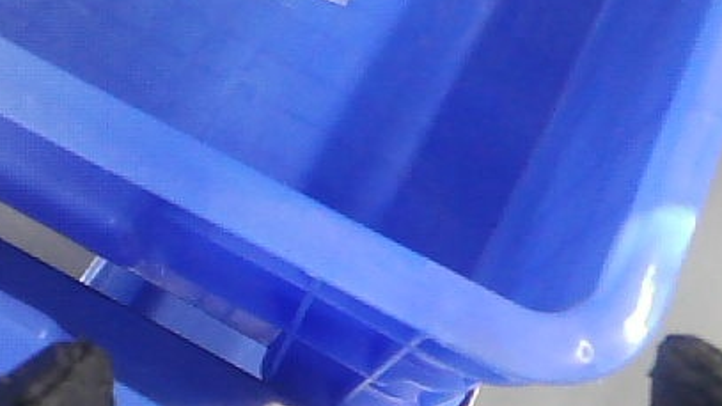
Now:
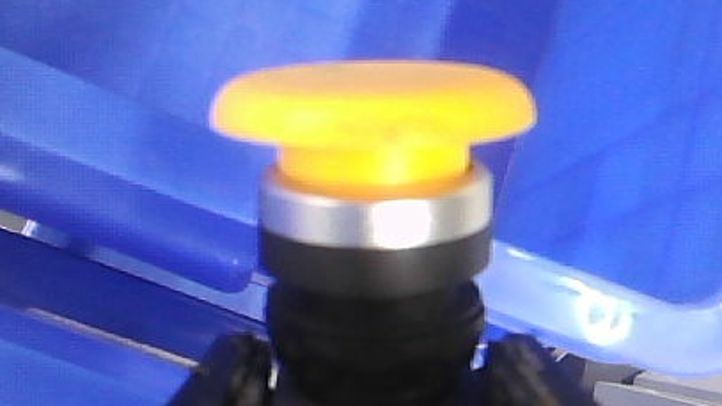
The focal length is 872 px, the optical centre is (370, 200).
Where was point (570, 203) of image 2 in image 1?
[517, 259]
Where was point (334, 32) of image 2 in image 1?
[332, 97]
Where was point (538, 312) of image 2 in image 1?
[398, 302]
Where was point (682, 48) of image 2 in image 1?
[621, 106]
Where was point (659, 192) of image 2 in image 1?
[573, 231]
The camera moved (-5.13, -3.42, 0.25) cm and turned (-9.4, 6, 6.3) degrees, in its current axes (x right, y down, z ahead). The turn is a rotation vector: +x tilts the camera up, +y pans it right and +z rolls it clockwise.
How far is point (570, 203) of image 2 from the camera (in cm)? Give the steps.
Same point in image 1: (517, 259)
Lens distortion: small
Without the rotation = (517, 259) rotated by (9.4, -6, -6.3) degrees = (422, 105)
Disparity in x = 422 - 570 = -148 px
Pixels from centre = 422 - 370 = 52 px
Depth = (focal length * move right - pixels from centre * move ahead) / disparity = (872 * (-5.13) - 52 * 0.25) / (-148) = (-4473.36 - 13) / (-148) = -4486.36 / (-148) = 30.3 cm
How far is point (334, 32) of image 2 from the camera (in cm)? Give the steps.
Same point in image 1: (332, 97)
Lens distortion: small
Without the rotation = (332, 97) rotated by (9.4, -6, -6.3) degrees = (217, -44)
Disparity in x = 217 - 334 = -117 px
Pixels from centre = 217 - 370 = -153 px
Depth = (focal length * move right - pixels from centre * move ahead) / disparity = (872 * (-5.13) - (-153) * 0.25) / (-117) = (-4473.36 - (-38.25)) / (-117) = -4435.11 / (-117) = 37.9 cm
